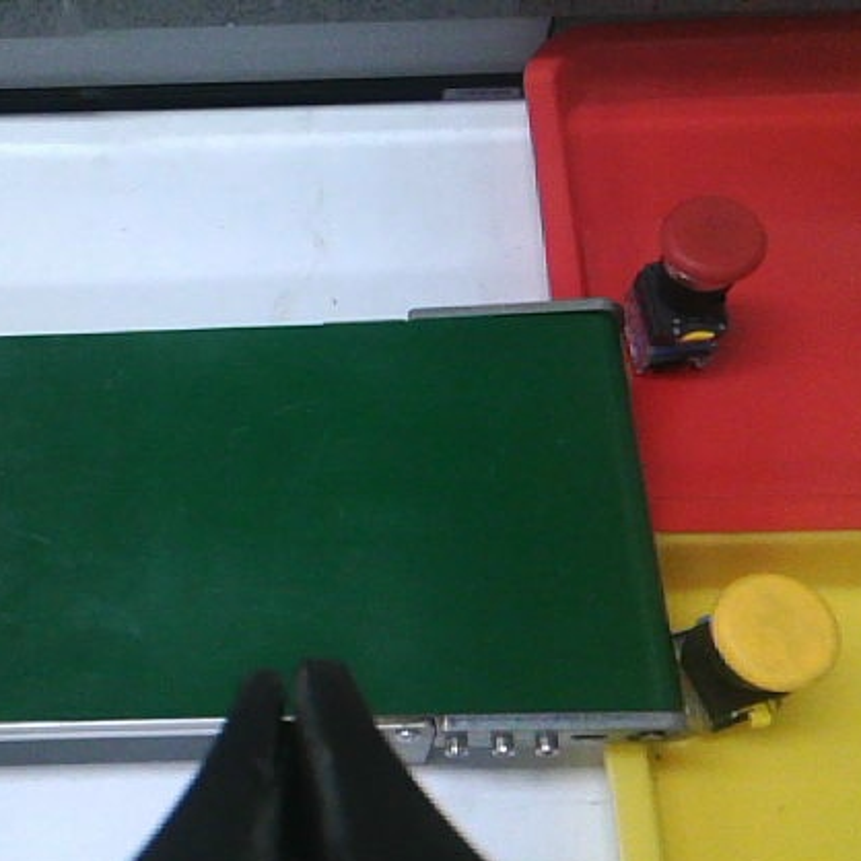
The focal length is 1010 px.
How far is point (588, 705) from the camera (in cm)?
31.7
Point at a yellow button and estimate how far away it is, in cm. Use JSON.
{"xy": [773, 627], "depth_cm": 31.5}
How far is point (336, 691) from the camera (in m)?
0.105
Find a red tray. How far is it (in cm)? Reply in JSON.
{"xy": [810, 118], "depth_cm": 49.0}
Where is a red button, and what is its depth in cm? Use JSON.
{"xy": [713, 237], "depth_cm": 37.5}
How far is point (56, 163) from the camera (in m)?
0.508
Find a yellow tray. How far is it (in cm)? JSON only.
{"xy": [787, 849], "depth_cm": 35.7}
